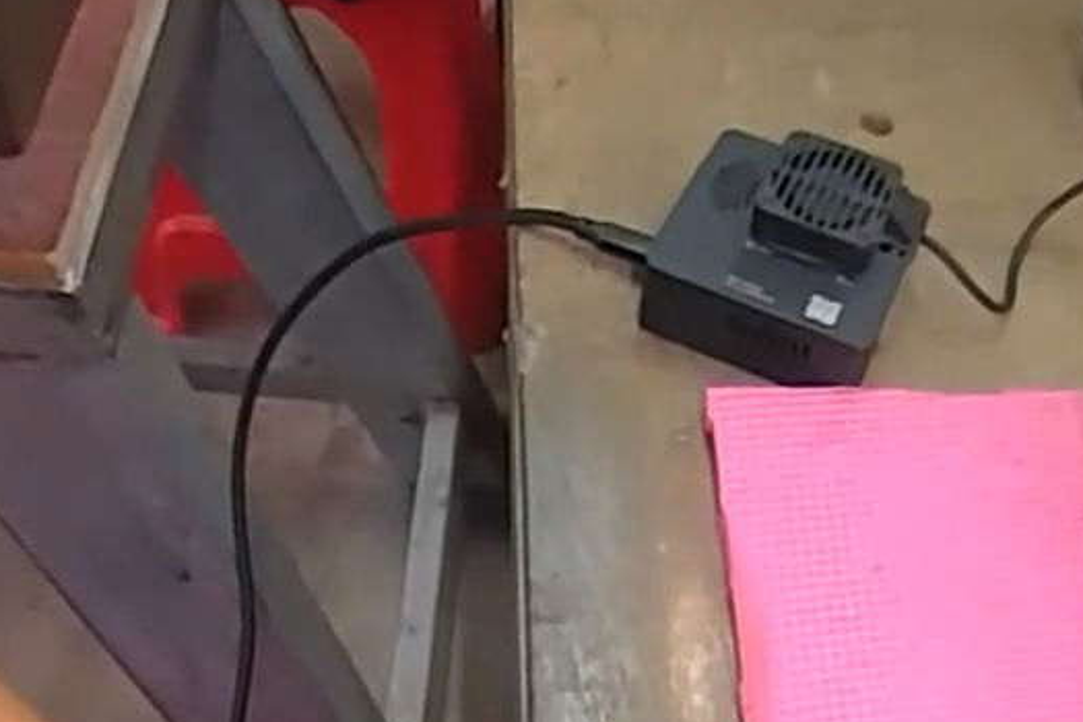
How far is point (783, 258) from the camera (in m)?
0.407
